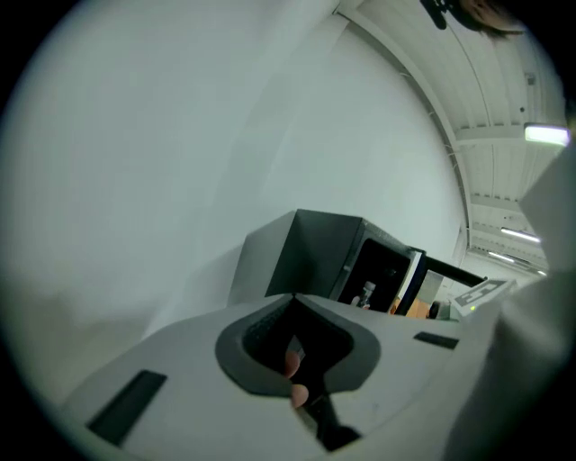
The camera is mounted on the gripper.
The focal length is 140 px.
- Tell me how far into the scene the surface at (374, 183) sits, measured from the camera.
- 0.699 metres.
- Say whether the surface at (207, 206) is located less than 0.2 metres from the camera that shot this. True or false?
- False.
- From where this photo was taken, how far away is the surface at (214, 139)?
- 0.364 metres.
